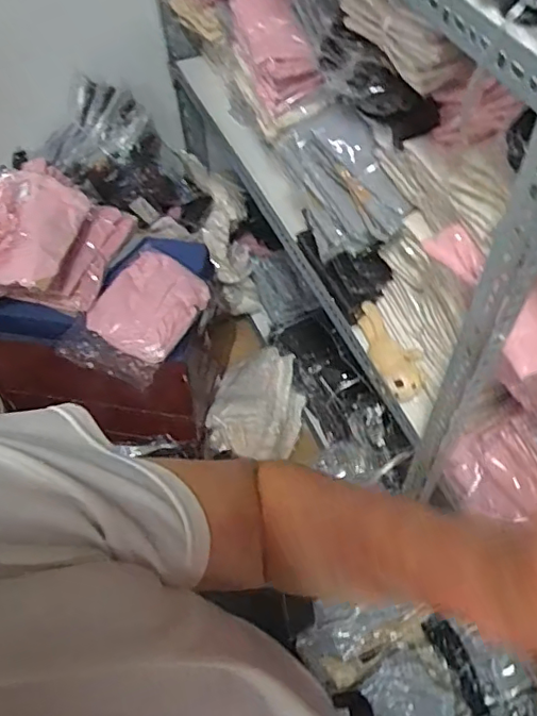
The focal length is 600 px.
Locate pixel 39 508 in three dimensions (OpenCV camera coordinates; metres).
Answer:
(-0.102, 0.067, 0.265)

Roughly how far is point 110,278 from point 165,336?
188mm

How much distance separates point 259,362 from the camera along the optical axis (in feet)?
5.66

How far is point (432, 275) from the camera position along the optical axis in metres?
0.88

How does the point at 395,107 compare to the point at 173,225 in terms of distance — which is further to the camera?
the point at 173,225

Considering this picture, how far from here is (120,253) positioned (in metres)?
1.39

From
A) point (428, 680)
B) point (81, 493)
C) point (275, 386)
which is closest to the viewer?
point (81, 493)

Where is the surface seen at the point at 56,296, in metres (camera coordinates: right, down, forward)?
(-0.464, -0.135, 1.305)

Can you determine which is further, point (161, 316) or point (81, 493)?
point (161, 316)

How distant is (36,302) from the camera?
1309 millimetres

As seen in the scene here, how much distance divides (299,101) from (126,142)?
1.857 ft

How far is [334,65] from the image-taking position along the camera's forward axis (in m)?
0.91

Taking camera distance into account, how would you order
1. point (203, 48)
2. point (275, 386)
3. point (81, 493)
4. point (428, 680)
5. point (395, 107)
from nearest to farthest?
point (81, 493)
point (395, 107)
point (428, 680)
point (203, 48)
point (275, 386)

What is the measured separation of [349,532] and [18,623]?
0.20 m

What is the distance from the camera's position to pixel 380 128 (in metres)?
0.84

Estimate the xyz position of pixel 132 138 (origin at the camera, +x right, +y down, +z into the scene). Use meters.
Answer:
(-0.330, -0.531, 1.448)

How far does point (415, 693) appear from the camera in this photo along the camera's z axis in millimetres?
1178

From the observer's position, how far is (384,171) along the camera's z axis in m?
0.88

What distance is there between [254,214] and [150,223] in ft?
1.33

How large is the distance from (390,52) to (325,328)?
962mm

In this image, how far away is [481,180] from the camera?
67.2 centimetres

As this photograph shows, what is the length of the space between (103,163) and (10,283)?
39.5cm

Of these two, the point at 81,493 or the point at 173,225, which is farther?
the point at 173,225
